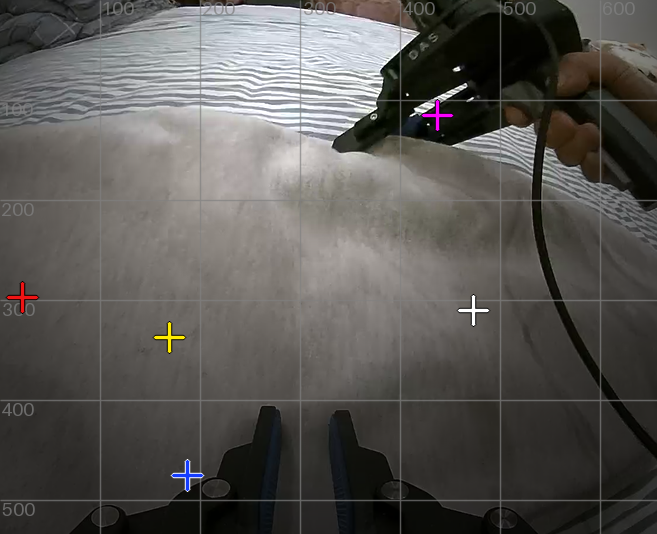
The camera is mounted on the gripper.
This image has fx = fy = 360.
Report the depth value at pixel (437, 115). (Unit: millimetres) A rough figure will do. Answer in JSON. {"result_mm": 225}
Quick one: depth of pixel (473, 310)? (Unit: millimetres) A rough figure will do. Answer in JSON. {"result_mm": 172}
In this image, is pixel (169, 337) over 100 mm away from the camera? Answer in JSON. {"result": true}
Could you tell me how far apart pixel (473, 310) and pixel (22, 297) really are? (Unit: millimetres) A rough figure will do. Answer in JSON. {"result_mm": 219}
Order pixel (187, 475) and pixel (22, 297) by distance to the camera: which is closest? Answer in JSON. {"result": "pixel (187, 475)"}
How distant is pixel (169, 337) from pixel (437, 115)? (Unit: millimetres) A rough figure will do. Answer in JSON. {"result_mm": 213}
